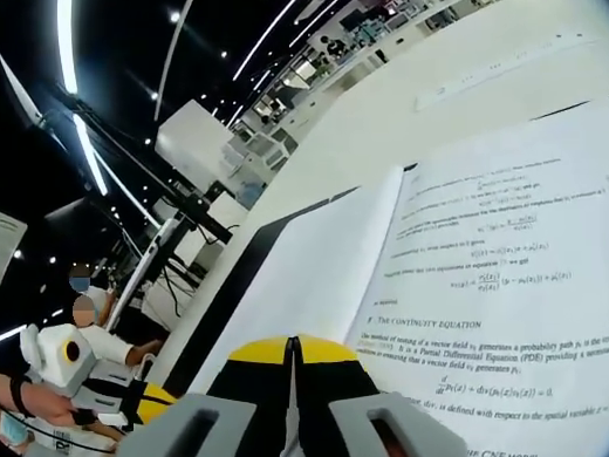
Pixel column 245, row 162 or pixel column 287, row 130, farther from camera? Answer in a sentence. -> Between pixel column 245, row 162 and pixel column 287, row 130, the greater distance from the camera belongs to pixel column 245, row 162.
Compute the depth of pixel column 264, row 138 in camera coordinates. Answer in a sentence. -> The camera is separated from pixel column 264, row 138 by 3.05 m.
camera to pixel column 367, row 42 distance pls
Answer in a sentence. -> Seen from the camera, pixel column 367, row 42 lies at a depth of 4.06 m.
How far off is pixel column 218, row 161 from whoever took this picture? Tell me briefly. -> The depth at pixel column 218, row 161 is 4.06 m.
